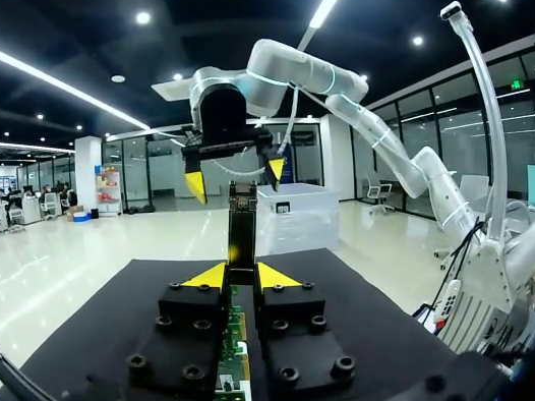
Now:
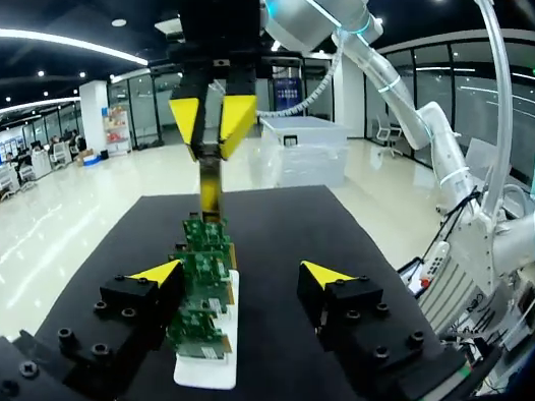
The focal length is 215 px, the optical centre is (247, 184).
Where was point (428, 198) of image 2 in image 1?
[424, 247]
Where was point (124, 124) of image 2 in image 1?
[116, 185]
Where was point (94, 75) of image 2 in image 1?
[90, 131]
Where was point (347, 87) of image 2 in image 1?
[335, 149]
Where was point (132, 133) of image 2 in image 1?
[123, 196]
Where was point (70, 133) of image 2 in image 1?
[62, 186]
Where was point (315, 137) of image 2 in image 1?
[307, 203]
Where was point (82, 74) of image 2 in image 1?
[79, 127]
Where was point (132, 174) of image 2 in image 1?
[122, 237]
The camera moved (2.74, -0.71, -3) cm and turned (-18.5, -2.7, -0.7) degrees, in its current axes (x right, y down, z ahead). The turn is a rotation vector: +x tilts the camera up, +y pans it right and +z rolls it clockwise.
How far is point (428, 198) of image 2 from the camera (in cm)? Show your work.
Match in image 1: (424, 247)
Lens distortion: too large to triangulate
Estimated depth ≈ 212.3 cm
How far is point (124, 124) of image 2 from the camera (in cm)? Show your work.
Match in image 1: (116, 185)
Lens distortion: too large to triangulate
Estimated depth ≈ 500.2 cm
